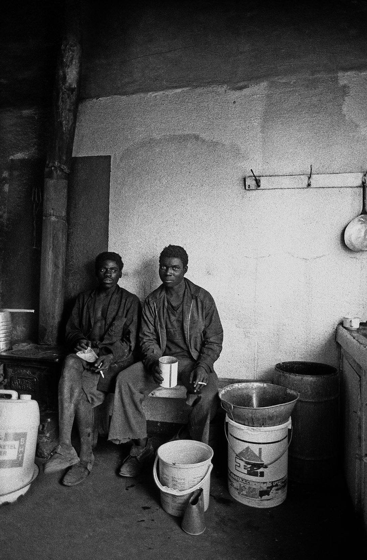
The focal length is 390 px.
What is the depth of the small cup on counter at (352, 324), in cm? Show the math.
Opposite edges: (342, 322), (359, 323)
Real size: about 14.6 cm
Apparent size = sqrt((359 - 342)^2 + (323 - 322)^2) = 17 px
Depth = focal length * real size / apparent size = 390 * 14.6 / 17 = 334.9 cm
